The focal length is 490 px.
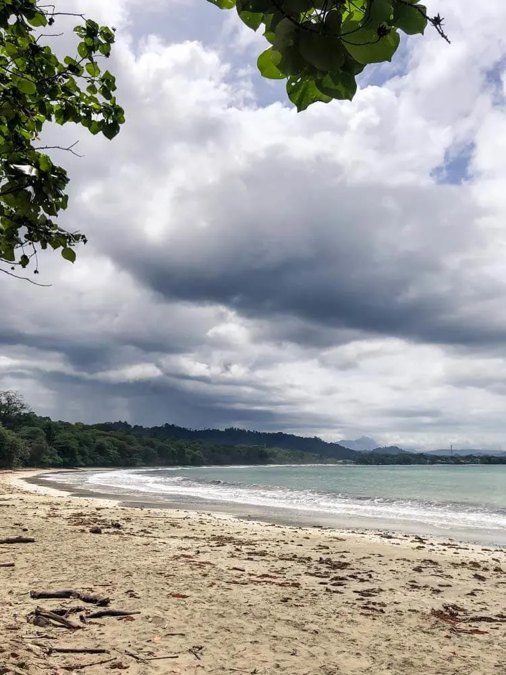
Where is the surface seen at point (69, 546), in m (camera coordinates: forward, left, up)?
(9.19, 3.45, -3.94)

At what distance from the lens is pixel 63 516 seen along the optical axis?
14852mm

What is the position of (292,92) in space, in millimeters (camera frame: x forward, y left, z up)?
(1498, -121, 752)

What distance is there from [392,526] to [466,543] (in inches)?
170

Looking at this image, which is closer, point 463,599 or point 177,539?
point 463,599

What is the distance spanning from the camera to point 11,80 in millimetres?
2529

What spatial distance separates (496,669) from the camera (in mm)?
4523

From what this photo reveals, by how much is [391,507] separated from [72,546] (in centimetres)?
2045

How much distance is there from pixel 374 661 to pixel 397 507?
926 inches

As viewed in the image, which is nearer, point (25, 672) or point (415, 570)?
point (25, 672)

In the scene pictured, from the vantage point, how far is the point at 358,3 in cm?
129

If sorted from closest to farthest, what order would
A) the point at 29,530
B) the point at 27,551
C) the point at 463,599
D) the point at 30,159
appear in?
the point at 30,159 → the point at 463,599 → the point at 27,551 → the point at 29,530

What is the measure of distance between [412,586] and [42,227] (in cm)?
789

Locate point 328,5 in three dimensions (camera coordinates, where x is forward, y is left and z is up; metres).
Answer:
(1.23, -0.19, 0.84)

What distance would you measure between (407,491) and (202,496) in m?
17.8

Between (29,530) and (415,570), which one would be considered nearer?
(415,570)

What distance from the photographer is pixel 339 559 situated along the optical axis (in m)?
9.84

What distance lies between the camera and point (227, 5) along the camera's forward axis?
4.61ft

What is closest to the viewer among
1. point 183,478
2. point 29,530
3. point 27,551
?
point 27,551

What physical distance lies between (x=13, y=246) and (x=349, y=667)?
4487 mm

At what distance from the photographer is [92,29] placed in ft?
7.87

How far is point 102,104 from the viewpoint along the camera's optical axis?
274 cm

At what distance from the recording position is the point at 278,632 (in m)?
5.20
